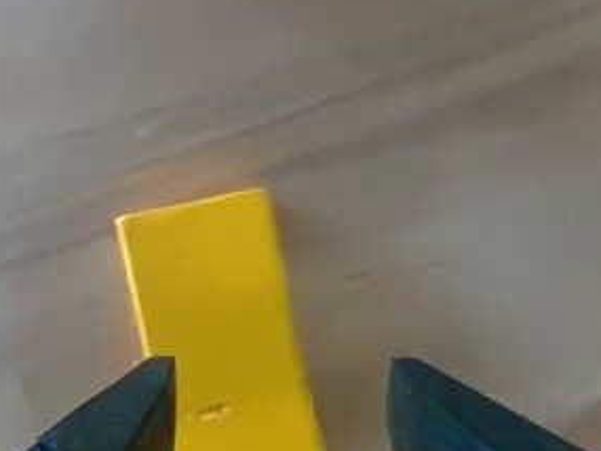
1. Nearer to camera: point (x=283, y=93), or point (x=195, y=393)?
point (x=195, y=393)
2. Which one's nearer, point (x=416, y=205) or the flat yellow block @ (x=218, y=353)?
flat yellow block @ (x=218, y=353)
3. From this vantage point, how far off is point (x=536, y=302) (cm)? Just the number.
15.3
